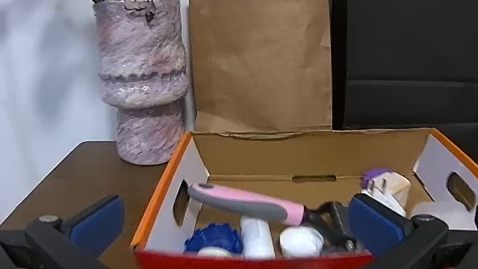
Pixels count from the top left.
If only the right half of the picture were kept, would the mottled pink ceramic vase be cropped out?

yes

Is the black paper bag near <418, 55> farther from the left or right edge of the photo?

left

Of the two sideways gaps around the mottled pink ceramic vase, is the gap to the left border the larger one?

no

